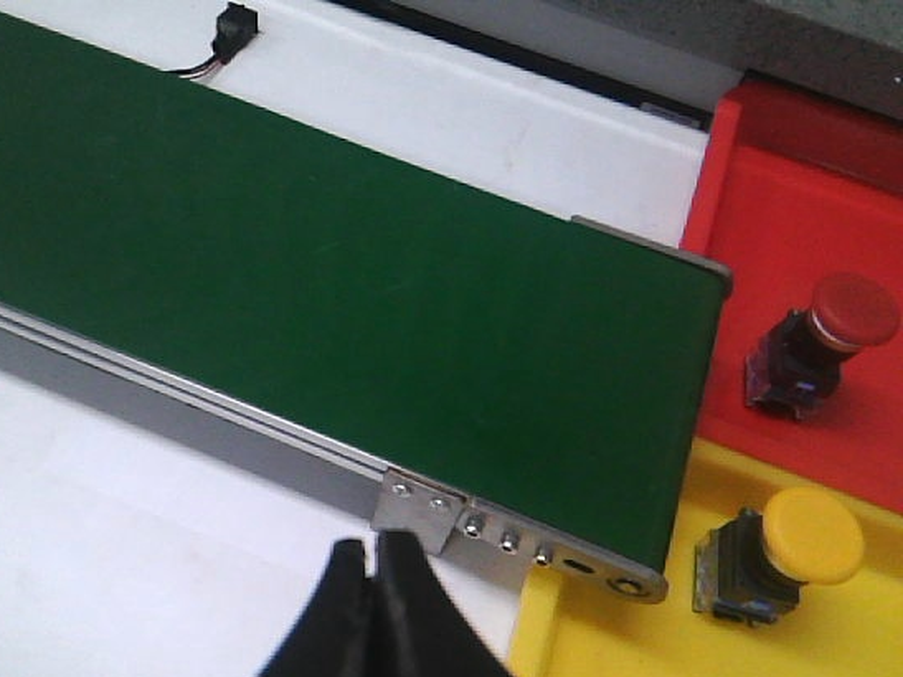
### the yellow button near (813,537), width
0.038m

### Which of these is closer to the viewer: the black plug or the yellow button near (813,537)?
the yellow button

